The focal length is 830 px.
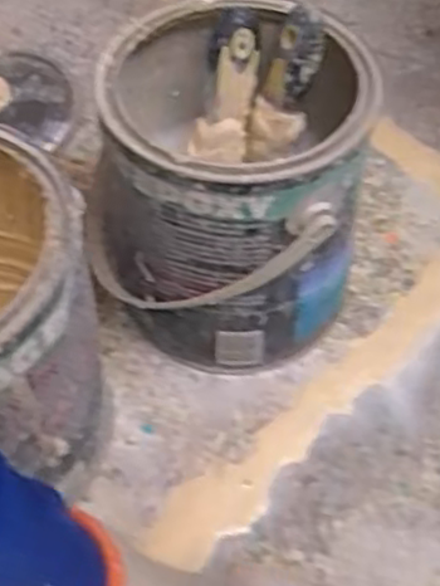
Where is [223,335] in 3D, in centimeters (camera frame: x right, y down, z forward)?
(0.2, 2.5, 53.8)

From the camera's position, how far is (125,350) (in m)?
0.59

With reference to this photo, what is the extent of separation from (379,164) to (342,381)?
0.22 m

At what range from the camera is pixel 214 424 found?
556 millimetres

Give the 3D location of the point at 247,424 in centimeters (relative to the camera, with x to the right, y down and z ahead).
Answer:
(1.7, 8.3, 55.6)

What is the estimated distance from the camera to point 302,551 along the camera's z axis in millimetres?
511

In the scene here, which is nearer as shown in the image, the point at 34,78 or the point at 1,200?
the point at 1,200

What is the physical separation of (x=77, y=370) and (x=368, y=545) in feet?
0.68

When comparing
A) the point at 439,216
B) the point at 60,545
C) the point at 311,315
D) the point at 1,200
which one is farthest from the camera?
the point at 439,216

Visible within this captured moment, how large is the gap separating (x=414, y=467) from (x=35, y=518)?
304mm

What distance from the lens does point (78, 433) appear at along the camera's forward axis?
478mm

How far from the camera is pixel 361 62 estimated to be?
0.48 m

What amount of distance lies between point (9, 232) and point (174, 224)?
0.12 m

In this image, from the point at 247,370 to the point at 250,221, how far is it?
156mm

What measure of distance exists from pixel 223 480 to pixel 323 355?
0.11 meters

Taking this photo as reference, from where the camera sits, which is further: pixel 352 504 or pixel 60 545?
pixel 352 504

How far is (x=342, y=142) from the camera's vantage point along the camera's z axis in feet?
1.44

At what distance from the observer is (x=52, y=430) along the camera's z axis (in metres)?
0.44

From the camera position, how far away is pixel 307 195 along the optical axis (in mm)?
443

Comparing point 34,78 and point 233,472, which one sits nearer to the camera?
point 233,472

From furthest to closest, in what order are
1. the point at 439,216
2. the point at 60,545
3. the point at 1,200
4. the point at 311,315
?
the point at 439,216 → the point at 311,315 → the point at 1,200 → the point at 60,545

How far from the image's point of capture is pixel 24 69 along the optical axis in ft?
2.43

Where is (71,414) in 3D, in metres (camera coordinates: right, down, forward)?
(-0.079, 0.062, 0.456)
